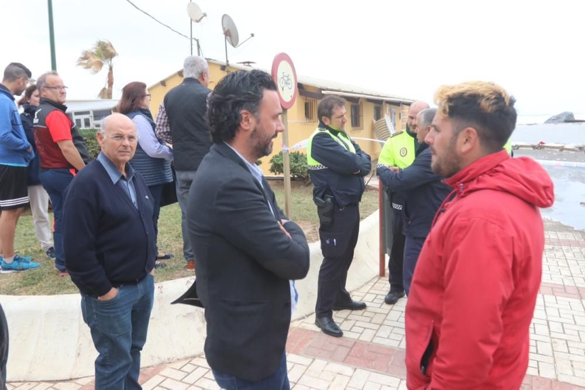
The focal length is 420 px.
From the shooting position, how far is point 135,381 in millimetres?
2705

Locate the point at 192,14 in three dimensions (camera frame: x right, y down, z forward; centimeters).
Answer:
(-215, -388, 900)

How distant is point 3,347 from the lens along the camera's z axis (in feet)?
5.08

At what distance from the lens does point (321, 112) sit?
3807 mm

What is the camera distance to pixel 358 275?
17.0 ft

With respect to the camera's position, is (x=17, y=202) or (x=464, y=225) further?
(x=17, y=202)

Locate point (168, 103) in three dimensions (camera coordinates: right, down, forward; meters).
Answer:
(-1.20, -0.88, 4.03)

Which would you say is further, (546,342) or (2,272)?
(2,272)

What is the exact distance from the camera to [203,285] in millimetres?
1702

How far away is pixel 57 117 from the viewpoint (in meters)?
3.76

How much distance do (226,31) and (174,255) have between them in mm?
4552

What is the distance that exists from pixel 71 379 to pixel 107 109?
22.1 metres

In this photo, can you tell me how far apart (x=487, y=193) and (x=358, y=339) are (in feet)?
9.06

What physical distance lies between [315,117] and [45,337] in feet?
43.1

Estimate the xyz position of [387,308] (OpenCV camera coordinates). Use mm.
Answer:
(1010, 1206, 4445)

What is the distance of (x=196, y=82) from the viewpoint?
13.3 feet

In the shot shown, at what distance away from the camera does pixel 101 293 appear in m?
2.26

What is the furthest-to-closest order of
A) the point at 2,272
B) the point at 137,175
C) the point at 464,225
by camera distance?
the point at 2,272 > the point at 137,175 > the point at 464,225

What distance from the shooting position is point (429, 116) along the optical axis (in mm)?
3172

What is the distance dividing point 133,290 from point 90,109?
74.8 ft

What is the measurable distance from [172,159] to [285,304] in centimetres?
302

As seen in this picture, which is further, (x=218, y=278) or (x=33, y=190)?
(x=33, y=190)

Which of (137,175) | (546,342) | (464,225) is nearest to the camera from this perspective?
(464,225)
